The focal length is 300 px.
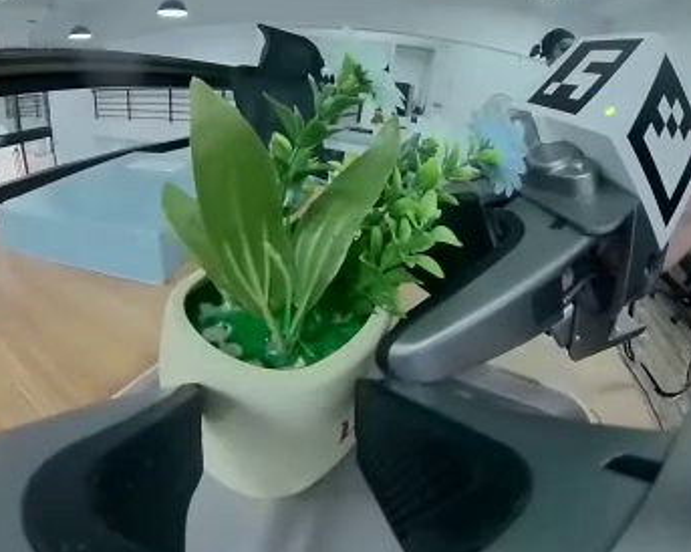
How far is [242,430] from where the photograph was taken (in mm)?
97

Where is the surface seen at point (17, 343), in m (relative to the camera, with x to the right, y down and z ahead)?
(-0.251, 0.064, 0.153)

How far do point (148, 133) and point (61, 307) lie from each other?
707.7cm

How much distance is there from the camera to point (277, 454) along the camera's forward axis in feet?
0.343

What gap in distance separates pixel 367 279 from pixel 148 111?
23.714 feet

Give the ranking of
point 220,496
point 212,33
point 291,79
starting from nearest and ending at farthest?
point 220,496 → point 291,79 → point 212,33

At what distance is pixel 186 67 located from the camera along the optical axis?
0.624 m

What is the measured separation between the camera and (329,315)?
4.58 inches

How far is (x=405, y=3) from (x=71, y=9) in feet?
21.457

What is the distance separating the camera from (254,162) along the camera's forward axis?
9.0cm

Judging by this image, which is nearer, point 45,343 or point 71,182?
point 45,343

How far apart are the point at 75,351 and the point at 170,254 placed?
0.123 m

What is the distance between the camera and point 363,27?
434.5 centimetres

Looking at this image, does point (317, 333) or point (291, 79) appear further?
point (291, 79)

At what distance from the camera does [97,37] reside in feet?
12.695

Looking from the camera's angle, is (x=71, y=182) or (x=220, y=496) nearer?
(x=220, y=496)

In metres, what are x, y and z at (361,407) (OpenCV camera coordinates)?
(0.006, 0.043, 0.098)

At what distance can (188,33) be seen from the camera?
4.239m

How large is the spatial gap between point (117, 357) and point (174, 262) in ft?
0.378

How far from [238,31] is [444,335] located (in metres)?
6.487

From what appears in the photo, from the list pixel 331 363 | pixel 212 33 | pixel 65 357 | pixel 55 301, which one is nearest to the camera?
pixel 331 363

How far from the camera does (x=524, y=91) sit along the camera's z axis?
436.4 cm

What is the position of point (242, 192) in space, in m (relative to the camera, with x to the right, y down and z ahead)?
(-0.032, -0.027, 0.091)
